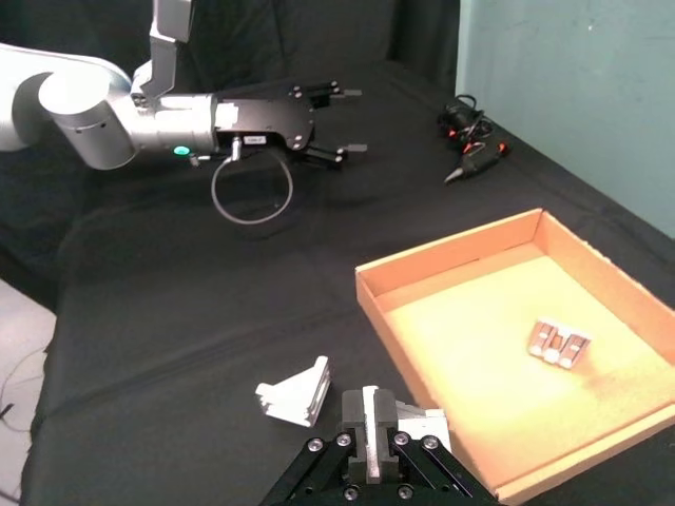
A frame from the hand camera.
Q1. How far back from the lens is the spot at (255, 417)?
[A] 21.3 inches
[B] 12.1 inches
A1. B

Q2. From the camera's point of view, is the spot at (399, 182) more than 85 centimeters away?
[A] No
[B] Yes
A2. A

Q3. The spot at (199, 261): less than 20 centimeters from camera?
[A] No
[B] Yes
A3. A

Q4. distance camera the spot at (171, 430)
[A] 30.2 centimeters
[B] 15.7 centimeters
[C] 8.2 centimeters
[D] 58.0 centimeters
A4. A

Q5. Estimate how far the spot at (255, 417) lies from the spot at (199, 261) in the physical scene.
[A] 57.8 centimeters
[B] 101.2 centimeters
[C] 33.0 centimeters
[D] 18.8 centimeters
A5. D

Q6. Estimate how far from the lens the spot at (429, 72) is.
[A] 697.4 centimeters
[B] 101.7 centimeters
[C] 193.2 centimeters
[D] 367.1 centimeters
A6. B

